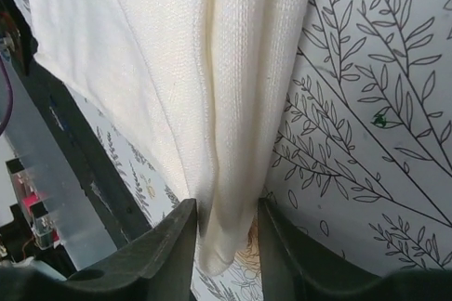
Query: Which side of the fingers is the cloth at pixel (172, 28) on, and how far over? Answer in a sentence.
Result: Laterally, the cloth lies away from the gripper tips by 2.1 cm left.
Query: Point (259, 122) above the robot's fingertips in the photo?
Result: Yes.
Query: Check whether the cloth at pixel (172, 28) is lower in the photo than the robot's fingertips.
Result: No.
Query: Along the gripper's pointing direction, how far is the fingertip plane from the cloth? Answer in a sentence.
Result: The axial distance from the jaws to the cloth is 4.6 cm.
